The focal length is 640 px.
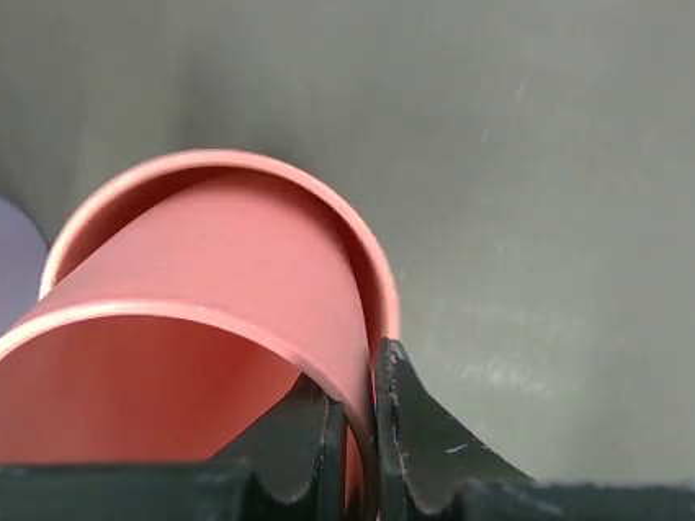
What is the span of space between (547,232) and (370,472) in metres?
0.20

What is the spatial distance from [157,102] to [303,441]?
0.22m

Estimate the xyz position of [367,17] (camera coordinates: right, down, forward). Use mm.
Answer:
(8, -101, 265)

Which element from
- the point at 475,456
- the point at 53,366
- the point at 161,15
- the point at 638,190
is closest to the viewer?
the point at 475,456

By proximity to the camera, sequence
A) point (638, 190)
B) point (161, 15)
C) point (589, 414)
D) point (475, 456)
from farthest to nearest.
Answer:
1. point (589, 414)
2. point (638, 190)
3. point (161, 15)
4. point (475, 456)

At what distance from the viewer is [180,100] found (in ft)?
0.88

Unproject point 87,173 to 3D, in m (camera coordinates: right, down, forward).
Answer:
(-0.110, -0.037, 0.273)

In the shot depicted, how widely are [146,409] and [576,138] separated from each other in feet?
0.70

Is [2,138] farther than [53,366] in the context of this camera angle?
Yes

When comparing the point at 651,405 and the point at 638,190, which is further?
the point at 651,405

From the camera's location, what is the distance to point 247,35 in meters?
0.27

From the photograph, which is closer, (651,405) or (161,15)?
(161,15)

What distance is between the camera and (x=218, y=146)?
273 mm

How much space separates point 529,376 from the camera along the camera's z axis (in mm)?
300

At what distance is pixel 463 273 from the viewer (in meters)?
0.29

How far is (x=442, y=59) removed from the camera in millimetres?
270

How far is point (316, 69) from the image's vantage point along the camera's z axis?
0.882ft

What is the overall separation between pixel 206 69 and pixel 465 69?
0.355 feet

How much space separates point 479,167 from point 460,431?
205mm

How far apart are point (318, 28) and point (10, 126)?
0.441ft

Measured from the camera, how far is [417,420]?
0.309 ft

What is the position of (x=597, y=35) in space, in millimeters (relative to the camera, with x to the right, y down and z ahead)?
(107, -96, 270)

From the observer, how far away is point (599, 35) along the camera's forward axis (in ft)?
0.89
